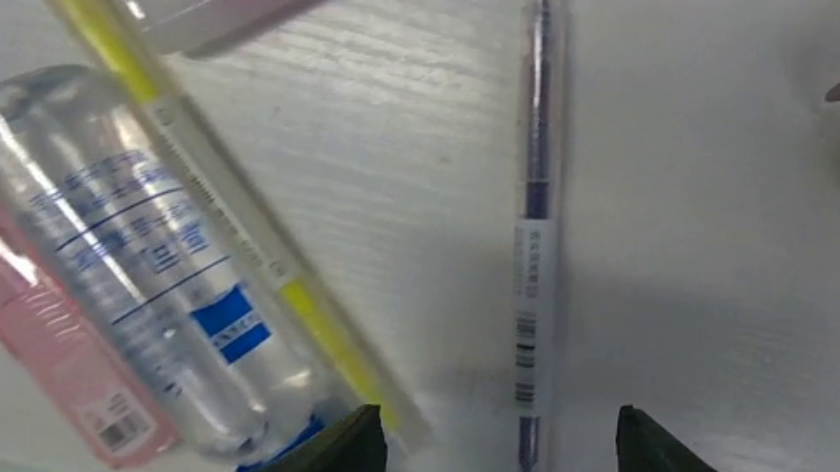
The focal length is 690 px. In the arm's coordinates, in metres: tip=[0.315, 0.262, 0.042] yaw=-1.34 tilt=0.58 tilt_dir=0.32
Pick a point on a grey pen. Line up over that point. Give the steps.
Grey pen: pixel (546, 11)
Going straight down, the gripper lands at: (507, 388)
Offset right in the picture ≈ 0.009 m
Offset up in the picture ≈ 0.086 m
Picture right, in the arm's axes = (cos(yaw), sin(yaw)) = (cos(-1.34), sin(-1.34)) = (0.229, -0.973)
Picture up, in the arm's axes = (-sin(yaw), cos(yaw)) = (0.973, 0.229)
Move = offset right · picture right + offset up · picture up = 0.009 · (0.229, -0.973) + 0.086 · (0.973, 0.229) = (0.086, 0.011) m
Goal = tip + move = (0.315, 0.262) + (0.086, 0.011) = (0.401, 0.273) m
Distance to move = √(0.086² + 0.011²) = 0.087 m
Lined up before moving (within 0.02 m)? 0.087 ≥ 0.02, so no
